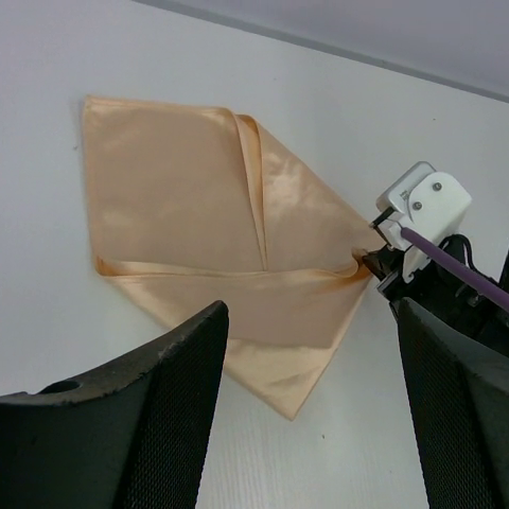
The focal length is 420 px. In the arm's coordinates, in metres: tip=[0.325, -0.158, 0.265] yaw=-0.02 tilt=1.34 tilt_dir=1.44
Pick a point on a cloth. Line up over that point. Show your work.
Cloth: pixel (207, 212)
Where the gripper would land: (183, 390)
Offset right in the image ≈ 0.001 m
Offset up in the image ≈ 0.172 m
Image right, in the arm's axes = (cos(yaw), sin(yaw)) = (cos(-0.02), sin(-0.02)) = (1.000, -0.020)
Image up, in the arm's axes = (-sin(yaw), cos(yaw)) = (0.020, 1.000)
Move = offset right × image right + offset up × image up = 0.001 × (1.000, -0.020) + 0.172 × (0.020, 1.000) = (0.004, 0.172) m
Goal = tip + move = (0.325, -0.158) + (0.004, 0.172) = (0.329, 0.014) m
Length of the move = √(0.004² + 0.172²) = 0.172 m
Already lined up (within 0.02 m)? 0.172 ≥ 0.02, so no
